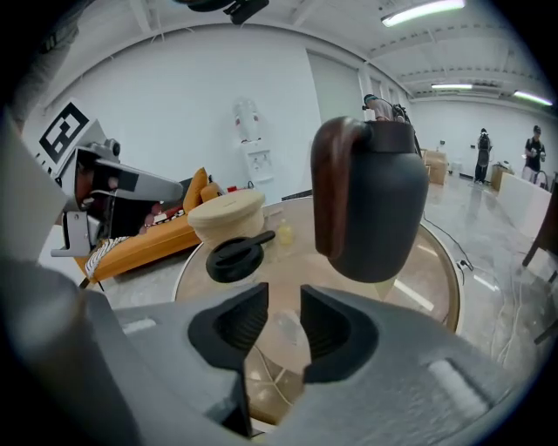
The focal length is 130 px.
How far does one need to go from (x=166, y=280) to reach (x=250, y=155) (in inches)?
53.15

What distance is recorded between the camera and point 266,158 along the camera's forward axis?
4.382 ft

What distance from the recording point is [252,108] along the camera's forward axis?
1.122 m

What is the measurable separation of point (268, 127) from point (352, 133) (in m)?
1.784

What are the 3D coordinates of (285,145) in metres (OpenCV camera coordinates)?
(0.034, -1.005, 1.642)

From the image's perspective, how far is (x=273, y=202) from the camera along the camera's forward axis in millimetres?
1544

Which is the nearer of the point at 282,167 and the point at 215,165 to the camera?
the point at 215,165

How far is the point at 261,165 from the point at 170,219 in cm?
101.3

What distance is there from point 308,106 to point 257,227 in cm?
211.7

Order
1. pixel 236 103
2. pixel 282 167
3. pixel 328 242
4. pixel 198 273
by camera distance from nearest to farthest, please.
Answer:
1. pixel 328 242
2. pixel 198 273
3. pixel 236 103
4. pixel 282 167

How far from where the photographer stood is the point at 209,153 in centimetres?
130.4

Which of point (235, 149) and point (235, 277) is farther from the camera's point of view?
point (235, 149)

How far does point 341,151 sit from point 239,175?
1.654m

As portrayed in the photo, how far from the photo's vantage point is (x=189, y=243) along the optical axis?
2.916 ft

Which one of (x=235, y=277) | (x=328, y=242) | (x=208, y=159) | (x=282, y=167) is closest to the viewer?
(x=328, y=242)

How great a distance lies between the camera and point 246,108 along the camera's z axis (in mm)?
1105

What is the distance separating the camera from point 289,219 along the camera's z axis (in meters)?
0.564

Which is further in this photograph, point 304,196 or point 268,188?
point 304,196

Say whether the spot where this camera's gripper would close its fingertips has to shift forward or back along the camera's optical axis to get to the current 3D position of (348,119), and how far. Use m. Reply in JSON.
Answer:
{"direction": "back", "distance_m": 0.032}

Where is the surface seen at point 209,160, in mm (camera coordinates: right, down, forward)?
(-845, -677, 1333)

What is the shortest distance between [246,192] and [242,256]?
0.248 m

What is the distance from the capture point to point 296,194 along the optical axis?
6.562 feet

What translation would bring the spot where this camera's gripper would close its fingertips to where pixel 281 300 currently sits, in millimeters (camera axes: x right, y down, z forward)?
(0, 242, 330)

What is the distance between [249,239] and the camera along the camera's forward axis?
0.212 m

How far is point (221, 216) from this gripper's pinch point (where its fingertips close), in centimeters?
18.9

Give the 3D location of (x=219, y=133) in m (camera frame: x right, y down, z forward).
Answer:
(-0.729, -0.982, 1.268)

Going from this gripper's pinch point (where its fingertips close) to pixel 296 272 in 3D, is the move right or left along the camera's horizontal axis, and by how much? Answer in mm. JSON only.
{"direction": "right", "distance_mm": 62}
